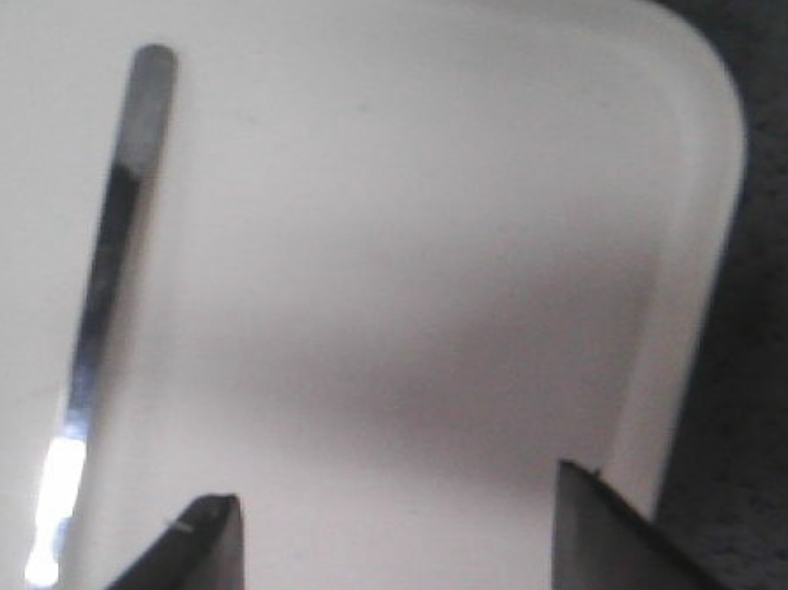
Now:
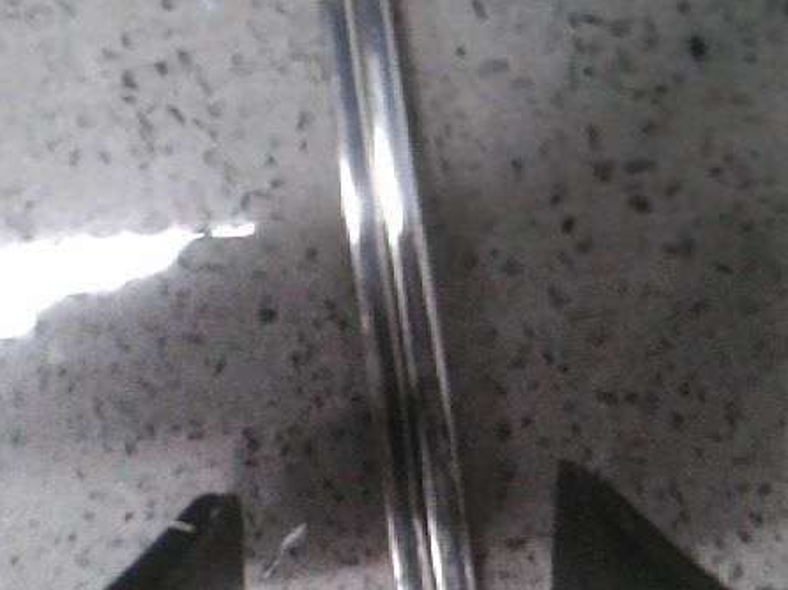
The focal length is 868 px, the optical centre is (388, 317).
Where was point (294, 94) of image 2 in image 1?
out of view
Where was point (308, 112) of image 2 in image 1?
out of view
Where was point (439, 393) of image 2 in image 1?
out of view
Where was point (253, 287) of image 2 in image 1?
out of view
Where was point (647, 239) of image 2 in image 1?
out of view
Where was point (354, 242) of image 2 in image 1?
out of view
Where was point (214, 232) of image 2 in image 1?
out of view
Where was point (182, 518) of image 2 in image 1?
on the gripper
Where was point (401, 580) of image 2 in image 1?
out of view
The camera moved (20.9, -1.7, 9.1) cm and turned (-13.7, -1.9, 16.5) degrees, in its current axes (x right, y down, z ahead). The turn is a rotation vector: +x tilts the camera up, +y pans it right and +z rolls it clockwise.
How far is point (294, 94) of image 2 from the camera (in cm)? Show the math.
Same point in image 1: out of view, so can't triangulate
Depth ≈ 11.2 cm
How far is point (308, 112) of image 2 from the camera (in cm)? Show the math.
Same point in image 1: out of view, so can't triangulate
Depth ≈ 11.3 cm
